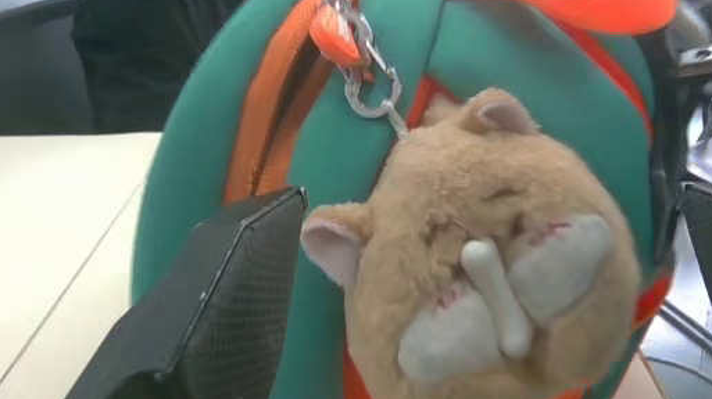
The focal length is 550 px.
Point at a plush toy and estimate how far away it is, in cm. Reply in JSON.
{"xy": [485, 266], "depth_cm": 10.8}
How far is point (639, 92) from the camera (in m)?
0.173
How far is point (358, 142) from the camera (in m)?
0.143
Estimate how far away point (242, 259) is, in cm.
7.1
